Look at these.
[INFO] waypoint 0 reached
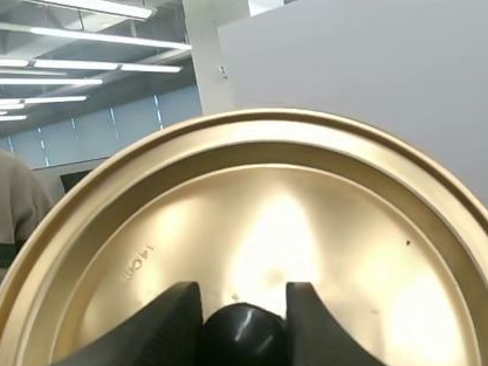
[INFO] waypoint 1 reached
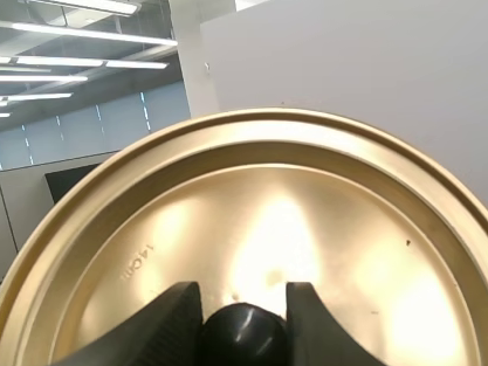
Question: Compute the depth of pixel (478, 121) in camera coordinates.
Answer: 54.9 cm

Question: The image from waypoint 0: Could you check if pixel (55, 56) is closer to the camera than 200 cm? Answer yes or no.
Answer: no

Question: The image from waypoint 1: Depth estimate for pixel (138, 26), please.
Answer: 468.1 cm

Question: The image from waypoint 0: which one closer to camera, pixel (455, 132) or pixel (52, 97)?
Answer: pixel (455, 132)

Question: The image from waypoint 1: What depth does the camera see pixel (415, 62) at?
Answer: 57.8 cm

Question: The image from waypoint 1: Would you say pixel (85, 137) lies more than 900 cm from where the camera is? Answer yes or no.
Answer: no

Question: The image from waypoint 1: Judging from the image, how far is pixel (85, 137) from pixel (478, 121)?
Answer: 506.6 cm

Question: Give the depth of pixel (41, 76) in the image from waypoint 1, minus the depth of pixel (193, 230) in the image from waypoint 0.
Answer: 486.0 cm

